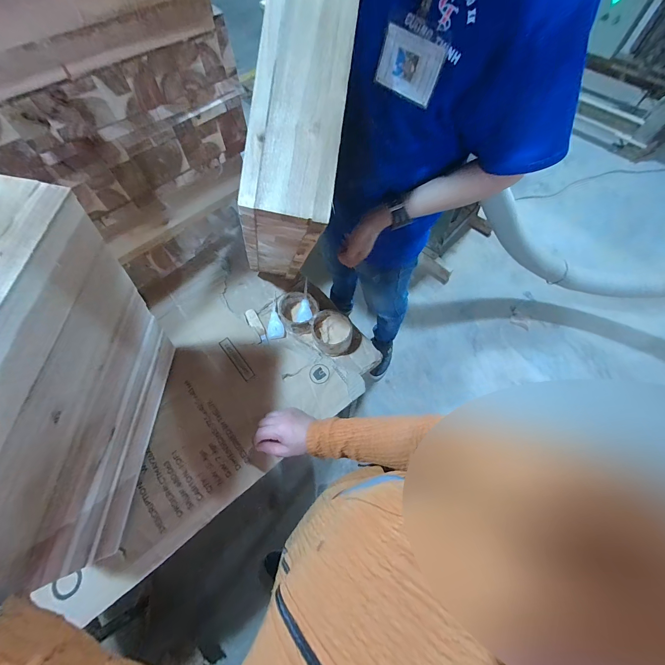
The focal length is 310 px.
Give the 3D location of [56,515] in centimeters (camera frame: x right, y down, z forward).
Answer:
(-30.1, 19.9, 33.6)

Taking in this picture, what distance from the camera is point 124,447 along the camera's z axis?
1.550 ft

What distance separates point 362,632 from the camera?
0.195 meters

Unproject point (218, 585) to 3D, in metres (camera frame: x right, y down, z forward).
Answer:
(-0.383, 0.846, 1.030)

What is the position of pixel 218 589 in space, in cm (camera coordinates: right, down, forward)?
(-38.1, 85.5, 102.5)

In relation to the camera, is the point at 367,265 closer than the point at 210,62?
No

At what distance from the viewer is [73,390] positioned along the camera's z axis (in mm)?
334

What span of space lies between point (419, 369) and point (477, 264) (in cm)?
76.0

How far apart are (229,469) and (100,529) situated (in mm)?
186

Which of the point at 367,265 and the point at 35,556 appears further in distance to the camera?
the point at 367,265

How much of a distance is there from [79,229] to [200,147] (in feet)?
1.126

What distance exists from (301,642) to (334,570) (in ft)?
0.150

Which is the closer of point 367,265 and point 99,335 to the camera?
point 99,335

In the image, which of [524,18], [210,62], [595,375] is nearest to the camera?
[524,18]

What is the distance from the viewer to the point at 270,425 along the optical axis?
53.6cm

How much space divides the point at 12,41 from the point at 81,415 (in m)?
0.405

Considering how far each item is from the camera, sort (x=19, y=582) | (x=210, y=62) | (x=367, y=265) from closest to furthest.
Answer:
1. (x=19, y=582)
2. (x=210, y=62)
3. (x=367, y=265)

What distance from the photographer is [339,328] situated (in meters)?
0.651

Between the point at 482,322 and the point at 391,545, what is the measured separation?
1.560m

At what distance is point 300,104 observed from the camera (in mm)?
335

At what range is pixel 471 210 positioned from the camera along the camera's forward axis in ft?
5.726

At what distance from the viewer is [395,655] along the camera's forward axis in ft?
0.573

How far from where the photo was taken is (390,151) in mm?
540
